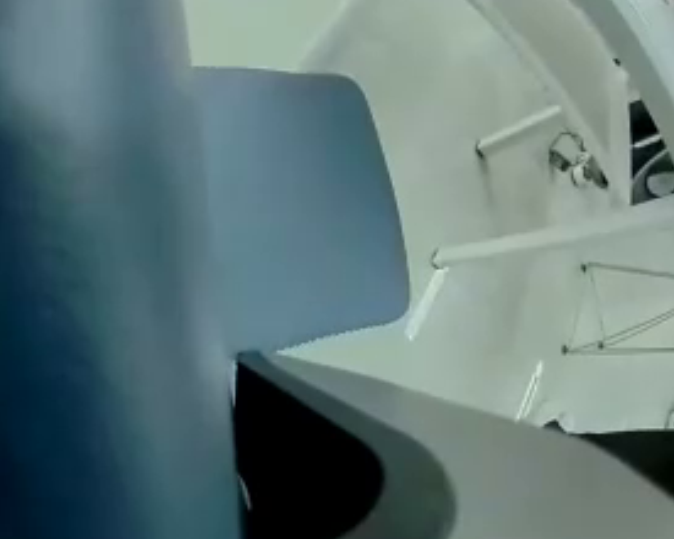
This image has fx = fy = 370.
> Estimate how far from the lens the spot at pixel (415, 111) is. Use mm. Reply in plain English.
The spot at pixel (415, 111) sits 1286 mm from the camera.
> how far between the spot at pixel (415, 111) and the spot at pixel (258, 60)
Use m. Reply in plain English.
A straight line from the spot at pixel (415, 111) to the spot at pixel (258, 60) would be 0.583 m long.
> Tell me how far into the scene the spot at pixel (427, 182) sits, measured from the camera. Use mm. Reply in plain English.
From the lens, the spot at pixel (427, 182) is about 1274 mm away.
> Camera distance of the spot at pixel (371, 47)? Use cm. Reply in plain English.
Measured from the camera, the spot at pixel (371, 47) is 121.8 cm away.
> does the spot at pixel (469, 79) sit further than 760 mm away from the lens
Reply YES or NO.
YES
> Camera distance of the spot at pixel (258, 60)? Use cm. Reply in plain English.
The distance between the lens and the spot at pixel (258, 60) is 98.6 cm.
